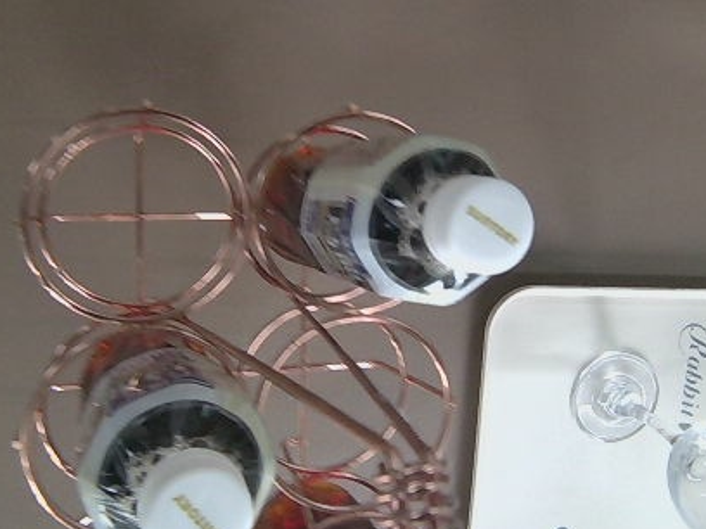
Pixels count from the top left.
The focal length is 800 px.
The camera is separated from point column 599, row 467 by 0.602 meters.
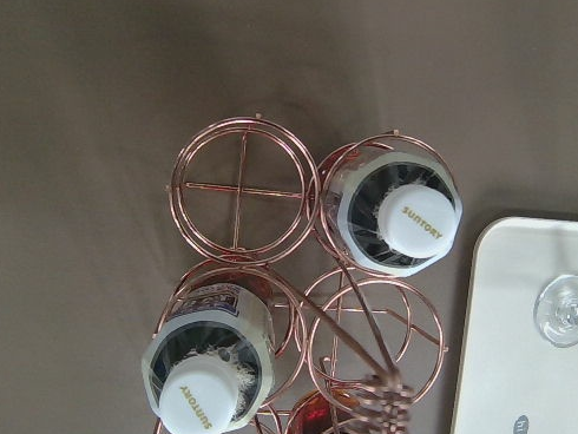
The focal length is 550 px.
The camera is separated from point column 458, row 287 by 0.481 meters.
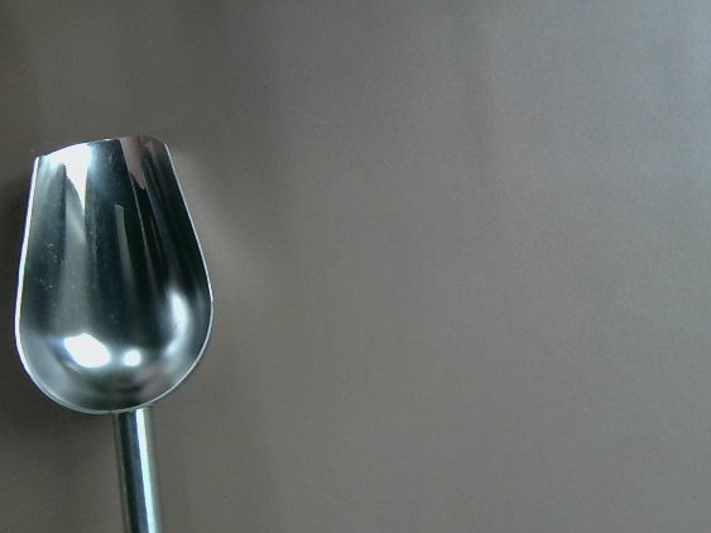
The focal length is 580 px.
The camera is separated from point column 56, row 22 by 0.328 meters.
